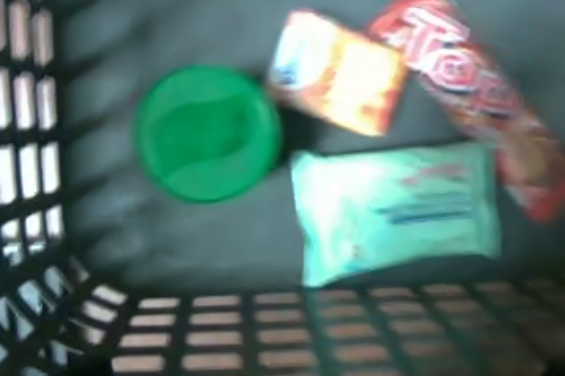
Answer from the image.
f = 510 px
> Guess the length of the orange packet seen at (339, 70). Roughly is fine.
Best guess, 8cm.
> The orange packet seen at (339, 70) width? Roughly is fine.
About 6cm.
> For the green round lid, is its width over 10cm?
no
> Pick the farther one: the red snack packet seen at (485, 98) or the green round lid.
Probably the red snack packet.
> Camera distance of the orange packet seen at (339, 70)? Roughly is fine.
Roughly 30cm.
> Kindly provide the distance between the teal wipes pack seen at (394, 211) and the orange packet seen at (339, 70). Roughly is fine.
Roughly 9cm in a straight line.
